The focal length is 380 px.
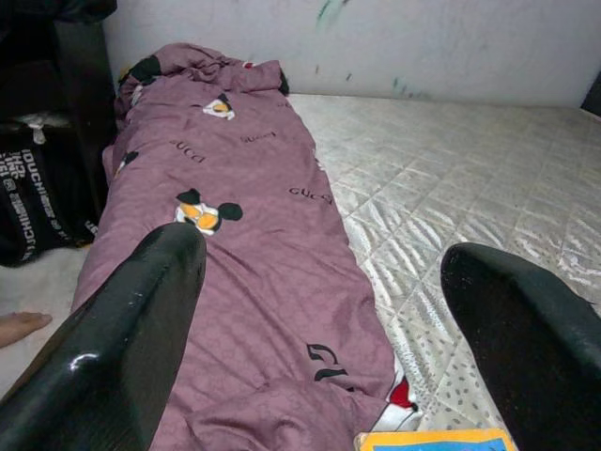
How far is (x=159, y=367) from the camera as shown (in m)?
0.07

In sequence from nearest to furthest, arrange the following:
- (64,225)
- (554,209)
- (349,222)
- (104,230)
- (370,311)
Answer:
(370,311)
(104,230)
(349,222)
(554,209)
(64,225)

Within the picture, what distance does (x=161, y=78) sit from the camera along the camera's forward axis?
1.10 meters

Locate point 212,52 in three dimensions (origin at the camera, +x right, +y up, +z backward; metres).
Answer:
(-0.278, 0.528, -1.186)

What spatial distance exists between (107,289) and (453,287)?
7.9cm

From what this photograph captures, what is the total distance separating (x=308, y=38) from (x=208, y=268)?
3.149 ft

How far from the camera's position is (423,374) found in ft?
1.62

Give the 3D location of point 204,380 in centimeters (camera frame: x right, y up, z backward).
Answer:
(-10.9, -17.7, -42.4)

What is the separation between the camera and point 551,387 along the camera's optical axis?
0.204 ft

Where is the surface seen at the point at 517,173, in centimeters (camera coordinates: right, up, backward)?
(57.5, 12.9, -100.9)

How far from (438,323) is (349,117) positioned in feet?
2.57

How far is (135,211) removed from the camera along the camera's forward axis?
667 mm

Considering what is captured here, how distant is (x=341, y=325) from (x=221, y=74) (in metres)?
0.92

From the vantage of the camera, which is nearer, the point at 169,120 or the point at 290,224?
the point at 290,224

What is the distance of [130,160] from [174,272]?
0.81 meters

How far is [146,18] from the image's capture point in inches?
43.91

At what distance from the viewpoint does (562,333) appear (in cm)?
6.0

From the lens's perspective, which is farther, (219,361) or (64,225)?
(64,225)

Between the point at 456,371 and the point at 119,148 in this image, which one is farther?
the point at 119,148

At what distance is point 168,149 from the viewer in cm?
82.8

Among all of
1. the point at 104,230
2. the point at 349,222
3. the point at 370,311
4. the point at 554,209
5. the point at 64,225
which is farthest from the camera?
the point at 64,225

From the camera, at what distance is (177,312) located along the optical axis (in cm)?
8.2

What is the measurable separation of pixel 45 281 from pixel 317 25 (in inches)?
43.28
